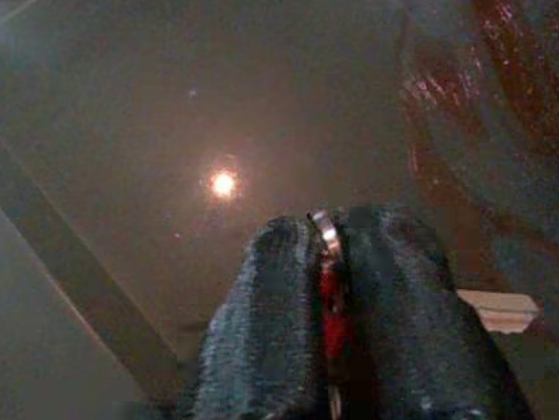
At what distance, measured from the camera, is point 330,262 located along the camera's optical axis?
0.292 feet

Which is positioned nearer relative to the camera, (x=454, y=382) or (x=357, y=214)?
(x=454, y=382)

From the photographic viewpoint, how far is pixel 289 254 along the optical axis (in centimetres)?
8.2

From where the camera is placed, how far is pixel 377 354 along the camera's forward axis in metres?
0.07

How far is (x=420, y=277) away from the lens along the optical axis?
0.07 metres

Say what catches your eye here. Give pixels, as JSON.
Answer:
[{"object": "key ring", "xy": [324, 232]}]

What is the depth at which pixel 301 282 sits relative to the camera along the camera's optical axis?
0.247 feet

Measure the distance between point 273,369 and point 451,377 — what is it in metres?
0.02

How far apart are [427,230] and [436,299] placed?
2.2 cm

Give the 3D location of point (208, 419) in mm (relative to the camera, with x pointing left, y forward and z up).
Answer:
(8, 61, -23)

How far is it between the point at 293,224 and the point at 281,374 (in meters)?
0.04

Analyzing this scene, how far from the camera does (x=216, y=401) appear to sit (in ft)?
0.20

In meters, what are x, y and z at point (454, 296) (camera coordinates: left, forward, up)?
(-0.023, 0.073, -0.011)

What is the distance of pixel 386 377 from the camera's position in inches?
2.48

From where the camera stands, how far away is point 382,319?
69mm
